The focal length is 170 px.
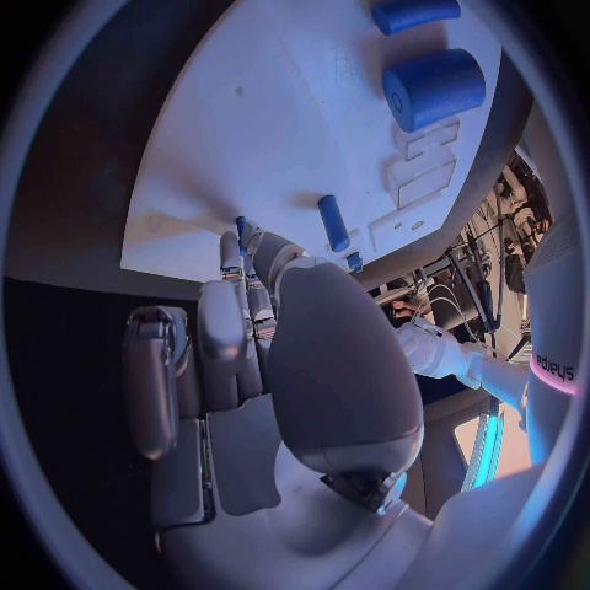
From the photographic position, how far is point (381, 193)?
0.496 ft

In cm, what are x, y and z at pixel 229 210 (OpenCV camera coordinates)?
(-5.1, -5.6, 12.7)

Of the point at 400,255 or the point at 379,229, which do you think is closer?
the point at 379,229

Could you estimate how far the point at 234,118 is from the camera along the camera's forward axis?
0.067 metres

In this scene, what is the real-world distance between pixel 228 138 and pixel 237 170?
0.022m

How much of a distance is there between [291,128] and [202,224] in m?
0.097

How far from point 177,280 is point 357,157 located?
228mm

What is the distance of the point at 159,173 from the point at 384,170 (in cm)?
17.9

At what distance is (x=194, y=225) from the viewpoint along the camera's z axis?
126mm

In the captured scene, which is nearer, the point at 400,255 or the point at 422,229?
the point at 422,229

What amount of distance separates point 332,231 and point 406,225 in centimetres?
18.1

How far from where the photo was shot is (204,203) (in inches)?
4.37

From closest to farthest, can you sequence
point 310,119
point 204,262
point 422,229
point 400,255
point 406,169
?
point 310,119
point 406,169
point 204,262
point 422,229
point 400,255

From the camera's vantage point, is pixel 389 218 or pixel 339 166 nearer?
pixel 339 166

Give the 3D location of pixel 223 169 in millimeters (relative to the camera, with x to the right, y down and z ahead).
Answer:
(-44, -66, 92)

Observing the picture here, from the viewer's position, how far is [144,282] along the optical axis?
0.500 feet

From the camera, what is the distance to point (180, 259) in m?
0.160

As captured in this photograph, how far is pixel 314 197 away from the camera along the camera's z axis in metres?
0.141

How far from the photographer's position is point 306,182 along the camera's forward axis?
12.3cm

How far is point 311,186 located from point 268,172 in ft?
0.130

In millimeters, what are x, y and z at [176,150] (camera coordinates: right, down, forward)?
(-66, -67, 68)

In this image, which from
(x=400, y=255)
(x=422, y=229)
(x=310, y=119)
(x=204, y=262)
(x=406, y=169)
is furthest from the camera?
(x=400, y=255)

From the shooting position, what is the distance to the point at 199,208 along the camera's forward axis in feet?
0.371
